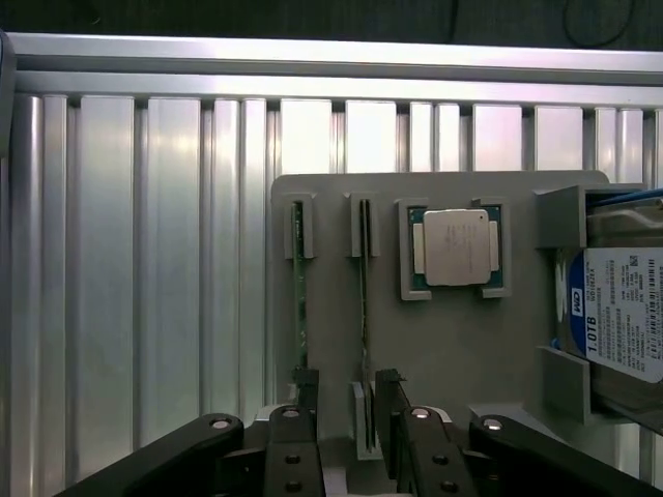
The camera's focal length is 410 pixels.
depth of the ram near x=365, y=300 ... 230 millimeters
distance camera to the tray near x=457, y=352 ... 244 millimeters
true distance the hard drive near x=622, y=322 to the tray near x=457, y=352 ... 86 millimeters
distance from camera to the spot at pixel x=313, y=419 ... 109 millimeters
additional distance the spot at pixel x=545, y=55 beyond the hard drive near x=622, y=322 ... 67 millimeters
z offset the spot at pixel x=416, y=18 from the spot at pixel x=359, y=232 ... 899 millimeters
